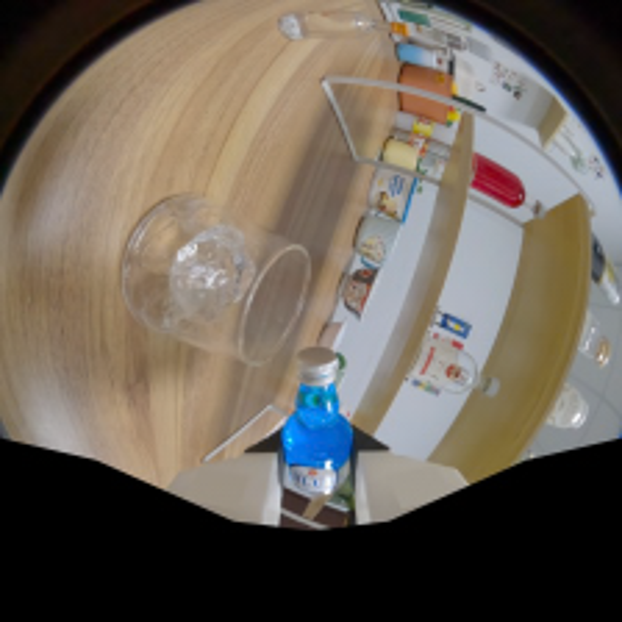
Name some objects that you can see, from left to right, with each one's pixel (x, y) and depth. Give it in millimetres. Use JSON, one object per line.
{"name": "clear drinking glass", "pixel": [192, 273], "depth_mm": 90}
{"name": "yellow container", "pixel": [401, 154], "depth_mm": 487}
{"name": "wooden shelf", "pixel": [426, 284], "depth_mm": 170}
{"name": "small blue box", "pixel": [451, 323], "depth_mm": 1796}

